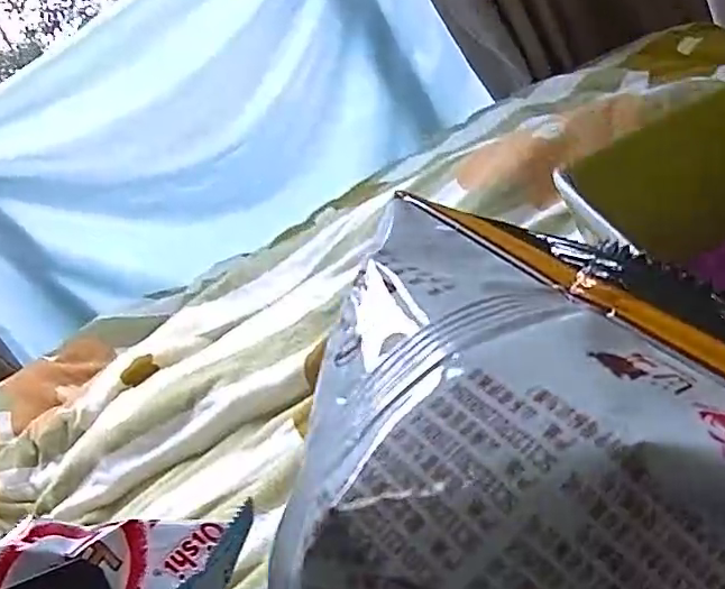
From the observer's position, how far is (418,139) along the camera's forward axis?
4.954 feet

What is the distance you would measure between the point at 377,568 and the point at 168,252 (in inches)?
58.23

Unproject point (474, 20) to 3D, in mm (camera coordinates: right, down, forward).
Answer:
(199, -541, 1261)

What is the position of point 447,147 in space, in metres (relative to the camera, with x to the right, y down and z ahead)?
(0.142, -0.259, 1.181)

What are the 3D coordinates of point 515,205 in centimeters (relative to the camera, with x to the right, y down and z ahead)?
(19.6, -11.8, 87.8)

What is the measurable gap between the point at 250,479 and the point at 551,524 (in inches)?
28.63

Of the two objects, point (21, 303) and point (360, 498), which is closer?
point (360, 498)

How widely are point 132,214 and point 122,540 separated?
136.9cm

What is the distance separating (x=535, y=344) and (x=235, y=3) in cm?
141.3

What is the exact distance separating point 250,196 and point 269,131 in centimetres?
14.7

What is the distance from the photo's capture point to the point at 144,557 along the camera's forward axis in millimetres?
171

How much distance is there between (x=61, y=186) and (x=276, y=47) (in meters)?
0.539

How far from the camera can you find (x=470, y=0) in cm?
123.6

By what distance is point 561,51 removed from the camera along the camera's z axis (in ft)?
4.346

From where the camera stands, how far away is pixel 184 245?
58.45 inches

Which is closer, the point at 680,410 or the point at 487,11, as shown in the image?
the point at 680,410

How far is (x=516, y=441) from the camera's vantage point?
0.075m

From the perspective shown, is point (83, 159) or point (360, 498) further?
point (83, 159)

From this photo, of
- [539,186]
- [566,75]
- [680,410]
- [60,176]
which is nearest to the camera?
[680,410]

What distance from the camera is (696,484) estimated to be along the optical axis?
66mm

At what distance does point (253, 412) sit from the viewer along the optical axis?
33.65 inches

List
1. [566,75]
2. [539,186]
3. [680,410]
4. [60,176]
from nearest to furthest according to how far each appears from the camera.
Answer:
[680,410]
[539,186]
[566,75]
[60,176]

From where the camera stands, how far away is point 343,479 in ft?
0.266
